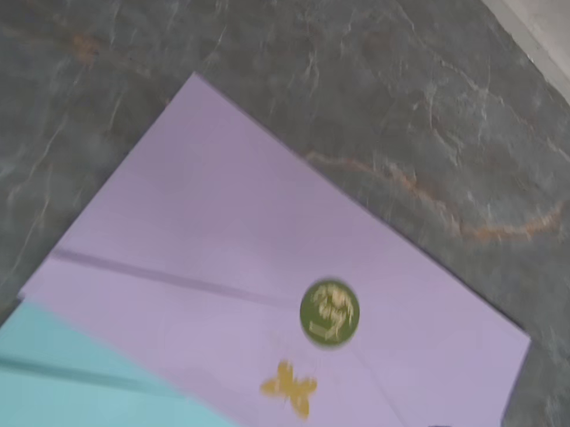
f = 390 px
Operator: Compute the depth of pixel <418, 309> in camera coordinates.
Robot: I'd estimate 198 mm.
Operator: Point to a lilac envelope.
Robot: <269, 240>
Operator: Give a pixel on the round green sticker, and its distance along the optical axis in mm.
Robot: <329, 313>, 186 mm
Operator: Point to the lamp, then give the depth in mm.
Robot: I can't find the lamp in this picture.
Operator: Are the camera and pixel <164, 155> more than 300 mm apart? Answer yes or no.
Robot: No
